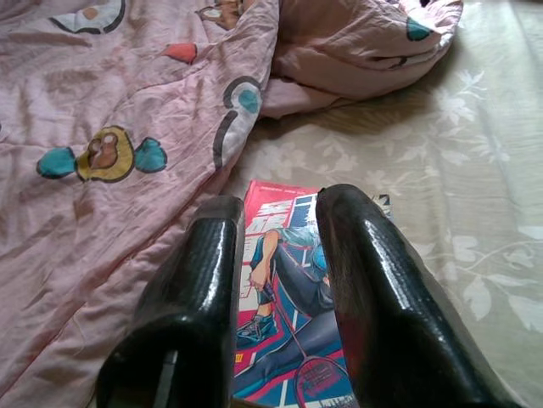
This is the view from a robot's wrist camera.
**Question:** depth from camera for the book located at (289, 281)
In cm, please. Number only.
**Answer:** 28

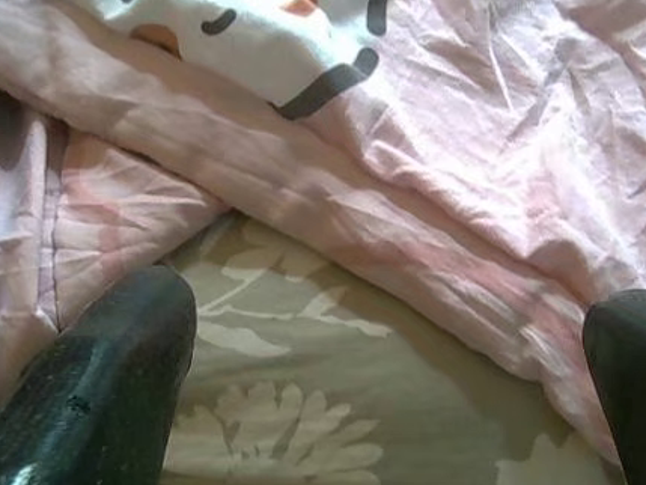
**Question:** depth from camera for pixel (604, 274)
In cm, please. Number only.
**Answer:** 24

